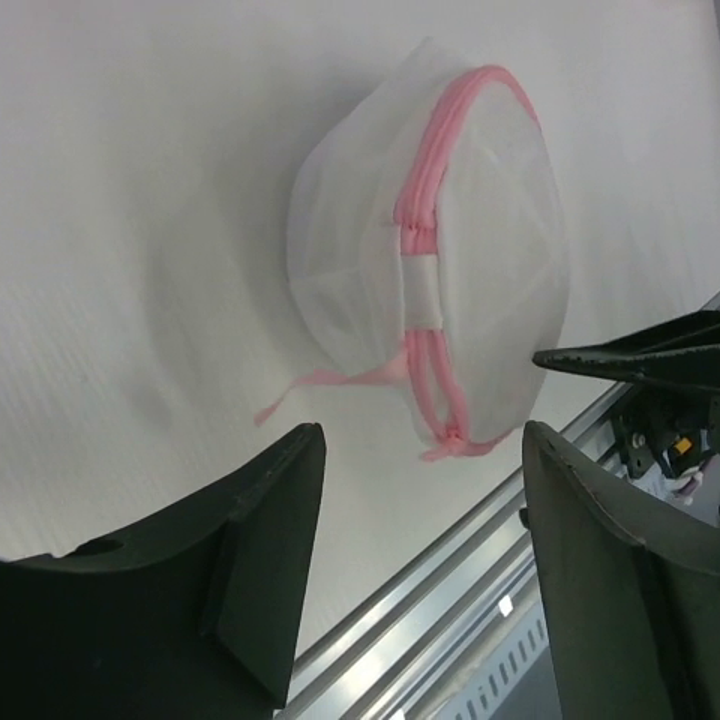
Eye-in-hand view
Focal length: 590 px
Question: Can you tell how far the white laundry bag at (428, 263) is from the camera? Roughly is fine.
Answer: ~185 mm

Question: What left-right shift would put the TCP in line with the white laundry bag? Roughly is fine.
Answer: 2 mm to the right

